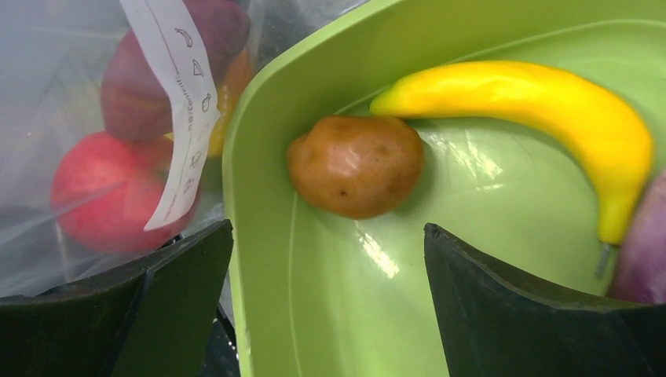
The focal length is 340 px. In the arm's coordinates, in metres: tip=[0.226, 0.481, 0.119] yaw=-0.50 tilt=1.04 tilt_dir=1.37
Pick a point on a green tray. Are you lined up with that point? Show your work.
Green tray: at (334, 313)
Going straight down, the gripper lands at: (397, 225)
Error right in the picture ≈ -0.050 m
Error up in the picture ≈ -0.065 m
Picture right, in the arm's axes = (cos(yaw), sin(yaw)) = (cos(-0.50), sin(-0.50)) = (0.878, -0.479)
Picture up, in the arm's axes = (-sin(yaw), cos(yaw)) = (0.479, 0.878)
Move = error right · picture right + error up · picture up = -0.050 · (0.878, -0.479) + (-0.065) · (0.479, 0.878) = (-0.075, -0.033) m
Target = tip + move = (0.226, 0.481) + (-0.075, -0.033) = (0.151, 0.448) m
Length of the move = √((-0.075)² + (-0.033)²) = 0.082 m
Lined up (within 0.02 m)? 0.082 ≥ 0.02, so no
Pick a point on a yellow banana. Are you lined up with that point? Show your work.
Yellow banana: at (525, 93)
Going straight down, the gripper lands at: (397, 225)
Error right in the picture ≈ 0.082 m
Error up in the picture ≈ 0.070 m
Picture right, in the arm's axes = (cos(yaw), sin(yaw)) = (cos(-0.50), sin(-0.50)) = (0.878, -0.479)
Picture up, in the arm's axes = (-sin(yaw), cos(yaw)) = (0.479, 0.878)
Move = error right · picture right + error up · picture up = 0.082 · (0.878, -0.479) + 0.070 · (0.479, 0.878) = (0.106, 0.022) m
Target = tip + move = (0.226, 0.481) + (0.106, 0.022) = (0.332, 0.503) m
Length of the move = √(0.106² + 0.022²) = 0.108 m
Lined up (within 0.02 m)? 0.108 ≥ 0.02, so no
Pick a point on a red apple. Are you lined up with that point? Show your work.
Red apple: at (109, 180)
Going straight down, the gripper lands at: (397, 225)
Error right in the picture ≈ -0.114 m
Error up in the picture ≈ 0.025 m
Picture right, in the arm's axes = (cos(yaw), sin(yaw)) = (cos(-0.50), sin(-0.50)) = (0.878, -0.479)
Picture up, in the arm's axes = (-sin(yaw), cos(yaw)) = (0.479, 0.878)
Move = error right · picture right + error up · picture up = -0.114 · (0.878, -0.479) + 0.025 · (0.479, 0.878) = (-0.088, 0.077) m
Target = tip + move = (0.226, 0.481) + (-0.088, 0.077) = (0.138, 0.558) m
Length of the move = √((-0.088)² + 0.077²) = 0.117 m
Lined up (within 0.02 m)? 0.117 ≥ 0.02, so no
